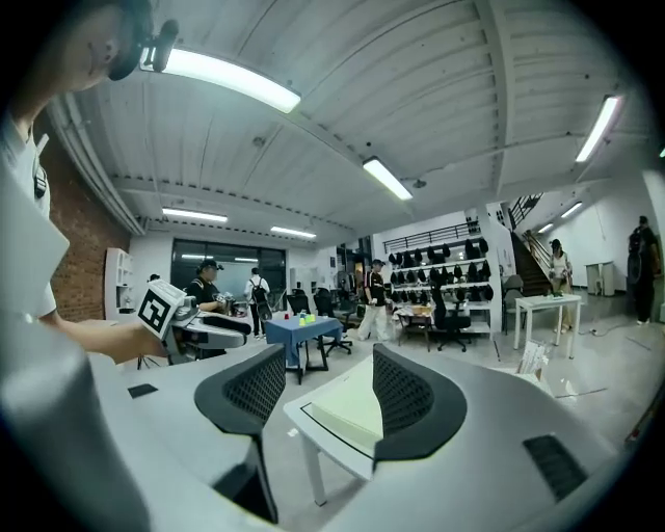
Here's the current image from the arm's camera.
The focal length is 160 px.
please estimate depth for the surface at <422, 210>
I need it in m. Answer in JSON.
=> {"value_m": 3.418}
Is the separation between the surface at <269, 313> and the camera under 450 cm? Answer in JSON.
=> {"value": true}
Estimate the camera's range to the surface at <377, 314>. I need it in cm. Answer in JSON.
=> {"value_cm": 296.8}
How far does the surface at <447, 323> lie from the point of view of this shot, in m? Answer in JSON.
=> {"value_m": 2.163}
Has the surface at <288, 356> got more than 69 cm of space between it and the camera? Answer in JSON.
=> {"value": true}
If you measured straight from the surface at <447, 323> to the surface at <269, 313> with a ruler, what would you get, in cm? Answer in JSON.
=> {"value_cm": 338.4}
